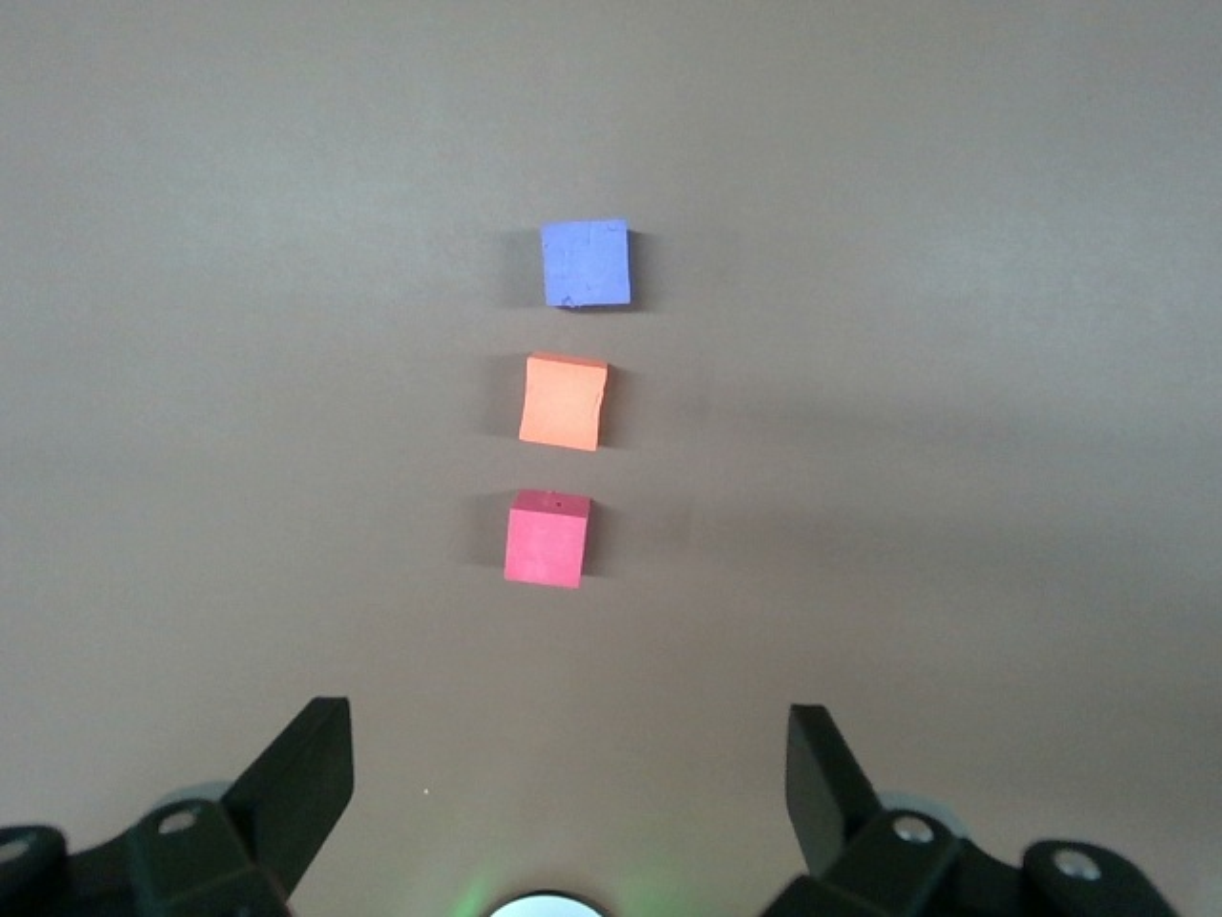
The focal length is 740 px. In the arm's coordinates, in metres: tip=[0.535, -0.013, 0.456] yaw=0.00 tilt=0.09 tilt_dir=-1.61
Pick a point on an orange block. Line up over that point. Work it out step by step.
Orange block: pixel (566, 386)
Where the gripper would land: (606, 444)
Offset right in the picture: about -0.029 m
Offset up in the picture: about 0.052 m
Picture right, in the arm's axes = (cos(yaw), sin(yaw)) = (cos(0.00), sin(0.00)) = (1.000, 0.000)
Picture up, in the arm's axes = (-sin(yaw), cos(yaw)) = (0.000, 1.000)
Move = offset right * picture right + offset up * picture up = -0.029 * (1.000, 0.000) + 0.052 * (0.000, 1.000) = (-0.029, 0.052) m
Target = tip + move = (0.535, -0.013) + (-0.029, 0.052) = (0.506, 0.039) m
Distance to move = sqrt((-0.029)^2 + 0.052^2) = 0.060 m
Lined up before the move (within 0.02 m)? 0.060 >= 0.02, so no
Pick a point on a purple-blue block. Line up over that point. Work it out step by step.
Purple-blue block: pixel (583, 253)
Where the gripper would land: (606, 444)
Offset right in the picture: about -0.013 m
Offset up in the picture: about 0.148 m
Picture right, in the arm's axes = (cos(yaw), sin(yaw)) = (cos(0.00), sin(0.00)) = (1.000, 0.000)
Picture up, in the arm's axes = (-sin(yaw), cos(yaw)) = (0.000, 1.000)
Move = offset right * picture right + offset up * picture up = -0.013 * (1.000, 0.000) + 0.148 * (0.000, 1.000) = (-0.013, 0.148) m
Target = tip + move = (0.535, -0.013) + (-0.013, 0.148) = (0.522, 0.135) m
Distance to move = sqrt((-0.013)^2 + 0.148^2) = 0.149 m
Lined up before the move (within 0.02 m)? 0.149 >= 0.02, so no
